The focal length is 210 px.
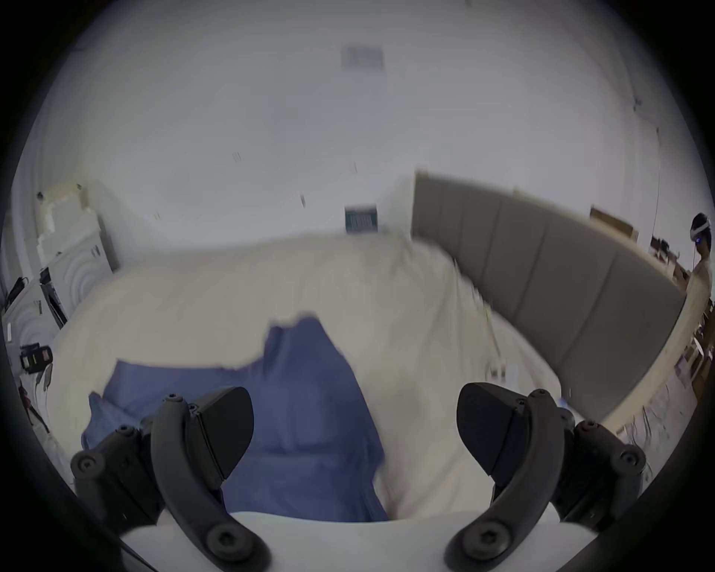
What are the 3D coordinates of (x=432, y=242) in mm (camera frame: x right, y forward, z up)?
(323, 863, 189)

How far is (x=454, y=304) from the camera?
53.4 cm

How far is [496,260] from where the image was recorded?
1.588 feet

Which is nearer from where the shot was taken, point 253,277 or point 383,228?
point 253,277

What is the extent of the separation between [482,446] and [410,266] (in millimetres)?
713

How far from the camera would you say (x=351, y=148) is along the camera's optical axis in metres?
0.93

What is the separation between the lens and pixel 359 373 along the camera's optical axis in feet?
1.27

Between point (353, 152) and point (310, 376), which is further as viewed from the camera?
point (353, 152)

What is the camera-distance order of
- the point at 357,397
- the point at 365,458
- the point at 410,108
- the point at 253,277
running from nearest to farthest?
the point at 365,458, the point at 357,397, the point at 253,277, the point at 410,108

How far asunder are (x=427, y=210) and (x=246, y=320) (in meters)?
0.83

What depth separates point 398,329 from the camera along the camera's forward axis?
1.581ft

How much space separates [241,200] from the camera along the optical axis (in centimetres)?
96.9

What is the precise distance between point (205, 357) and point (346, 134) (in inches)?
43.18

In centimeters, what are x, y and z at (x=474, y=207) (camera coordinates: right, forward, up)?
(35.2, 55.1, 23.8)

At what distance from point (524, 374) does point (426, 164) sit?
3.637ft

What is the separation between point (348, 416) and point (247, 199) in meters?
1.11

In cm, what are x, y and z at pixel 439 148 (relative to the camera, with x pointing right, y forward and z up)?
(46.4, 97.5, 78.1)

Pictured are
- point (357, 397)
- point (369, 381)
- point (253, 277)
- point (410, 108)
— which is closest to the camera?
point (357, 397)

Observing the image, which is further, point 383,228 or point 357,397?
point 383,228

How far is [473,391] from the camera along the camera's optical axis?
3.10 inches

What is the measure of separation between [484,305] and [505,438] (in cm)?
53.5

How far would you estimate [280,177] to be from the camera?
0.95 m

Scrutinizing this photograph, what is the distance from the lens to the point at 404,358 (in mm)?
411
